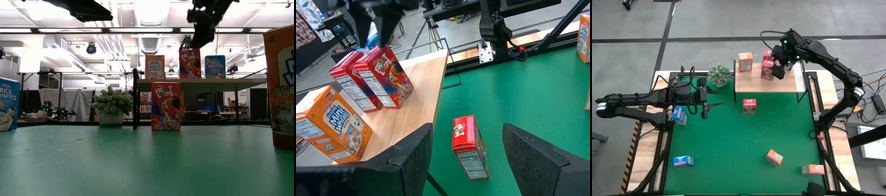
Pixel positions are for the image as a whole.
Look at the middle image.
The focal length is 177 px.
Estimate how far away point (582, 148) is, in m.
0.348
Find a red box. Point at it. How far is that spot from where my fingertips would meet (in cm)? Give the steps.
Where the fingertips would meet: pixel (468, 130), depth ≈ 11.0 cm
Red box: pixel (468, 146), depth ≈ 29.4 cm
Forward = object depth − fingertip depth = 29.4 − 11.0 = 18.4 cm
Right of the fingertips ≈ 1.7 cm
Down from the fingertips ≈ 5.9 cm
Straight-line distance = √(forward² + right² + down²) = √(18.4² + 1.7² + 5.9²) = 19.4 cm
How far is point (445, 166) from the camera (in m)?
0.414
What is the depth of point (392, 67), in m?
0.387
